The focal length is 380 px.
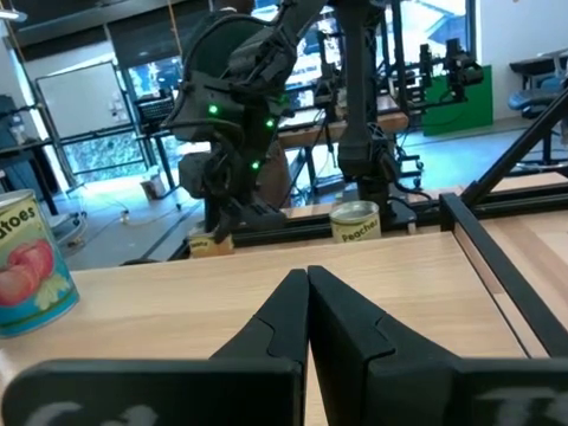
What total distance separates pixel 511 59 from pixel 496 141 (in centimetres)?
90.8

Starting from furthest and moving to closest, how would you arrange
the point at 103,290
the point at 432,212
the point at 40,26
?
1. the point at 40,26
2. the point at 432,212
3. the point at 103,290

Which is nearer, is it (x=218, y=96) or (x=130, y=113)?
(x=218, y=96)

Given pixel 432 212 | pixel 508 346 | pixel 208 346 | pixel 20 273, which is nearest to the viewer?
pixel 508 346

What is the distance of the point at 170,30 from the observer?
419.1 centimetres

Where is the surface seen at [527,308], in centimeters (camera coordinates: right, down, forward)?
(10.2, 4.0, 16.3)

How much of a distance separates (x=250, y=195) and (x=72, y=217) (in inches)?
149.03

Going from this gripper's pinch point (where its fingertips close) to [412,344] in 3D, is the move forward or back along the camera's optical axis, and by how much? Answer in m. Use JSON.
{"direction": "back", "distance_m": 0.046}

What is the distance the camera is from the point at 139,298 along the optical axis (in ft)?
1.00

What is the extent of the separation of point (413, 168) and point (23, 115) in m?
3.90

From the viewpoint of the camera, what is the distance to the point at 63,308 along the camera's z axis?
0.30 meters

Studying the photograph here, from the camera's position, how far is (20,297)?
0.911 feet

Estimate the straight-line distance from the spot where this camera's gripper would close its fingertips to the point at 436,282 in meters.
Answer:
0.17

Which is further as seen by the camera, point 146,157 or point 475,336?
point 146,157

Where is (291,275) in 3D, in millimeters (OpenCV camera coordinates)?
(2, 16, 100)

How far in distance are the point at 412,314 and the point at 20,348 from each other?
27.2 centimetres

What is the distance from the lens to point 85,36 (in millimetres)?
4281

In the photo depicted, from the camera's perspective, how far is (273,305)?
0.260ft

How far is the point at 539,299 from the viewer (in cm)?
16.5

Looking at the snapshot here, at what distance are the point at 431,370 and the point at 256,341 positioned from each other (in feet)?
0.10

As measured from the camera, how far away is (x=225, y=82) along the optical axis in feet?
1.50

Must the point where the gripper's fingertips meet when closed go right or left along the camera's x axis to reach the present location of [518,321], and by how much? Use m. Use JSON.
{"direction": "right", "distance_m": 0.116}

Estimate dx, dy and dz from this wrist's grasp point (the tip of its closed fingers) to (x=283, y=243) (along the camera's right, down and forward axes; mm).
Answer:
(-8, 36, 603)

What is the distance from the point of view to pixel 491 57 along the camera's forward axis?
3.95m

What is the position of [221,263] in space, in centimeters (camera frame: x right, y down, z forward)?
(-5.6, 4.5, 34.0)

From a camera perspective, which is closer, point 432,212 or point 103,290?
point 103,290

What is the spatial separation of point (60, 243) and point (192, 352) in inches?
148.63
